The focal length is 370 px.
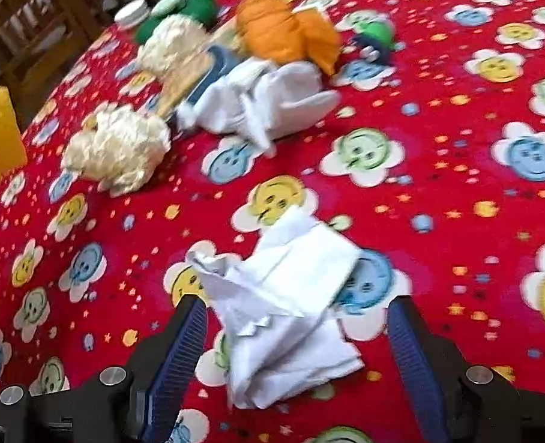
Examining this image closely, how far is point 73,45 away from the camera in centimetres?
118.0

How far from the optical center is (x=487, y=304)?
0.400 feet

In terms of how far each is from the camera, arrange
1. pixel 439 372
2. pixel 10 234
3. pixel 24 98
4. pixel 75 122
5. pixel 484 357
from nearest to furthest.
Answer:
pixel 439 372, pixel 484 357, pixel 10 234, pixel 75 122, pixel 24 98

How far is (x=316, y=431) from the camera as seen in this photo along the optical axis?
0.119 m

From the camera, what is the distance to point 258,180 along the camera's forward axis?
19.1cm

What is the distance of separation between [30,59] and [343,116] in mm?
1395

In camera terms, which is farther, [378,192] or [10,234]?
[10,234]

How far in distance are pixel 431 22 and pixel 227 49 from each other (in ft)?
0.515

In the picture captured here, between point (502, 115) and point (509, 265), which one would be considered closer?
point (509, 265)

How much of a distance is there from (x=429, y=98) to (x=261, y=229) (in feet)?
0.390

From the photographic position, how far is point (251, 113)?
0.559 ft

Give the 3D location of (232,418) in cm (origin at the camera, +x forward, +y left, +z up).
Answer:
(13.1, 1.7, -7.7)

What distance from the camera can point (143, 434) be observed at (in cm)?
6.5

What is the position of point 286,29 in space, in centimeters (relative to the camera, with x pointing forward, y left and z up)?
(17.5, -0.6, 10.0)

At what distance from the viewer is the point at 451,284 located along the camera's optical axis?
0.432ft

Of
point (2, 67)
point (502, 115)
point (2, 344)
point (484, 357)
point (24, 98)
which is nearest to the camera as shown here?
point (484, 357)

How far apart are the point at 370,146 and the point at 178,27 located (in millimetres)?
168

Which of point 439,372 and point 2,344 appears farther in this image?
point 2,344

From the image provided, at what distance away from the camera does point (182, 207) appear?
7.91 inches

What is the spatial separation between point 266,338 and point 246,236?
6.0 centimetres

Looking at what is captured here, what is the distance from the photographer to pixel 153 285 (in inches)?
7.01

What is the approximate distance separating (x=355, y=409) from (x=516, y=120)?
0.161 meters

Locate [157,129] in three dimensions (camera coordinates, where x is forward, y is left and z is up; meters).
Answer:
(0.211, 0.070, 0.055)
